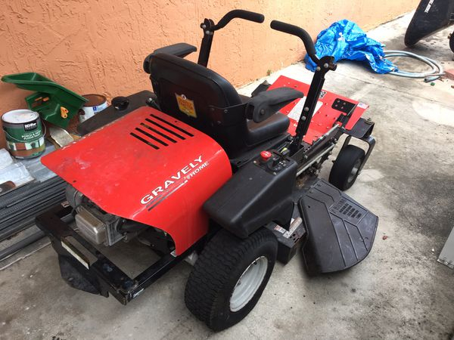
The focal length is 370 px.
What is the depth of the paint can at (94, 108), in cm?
314.3
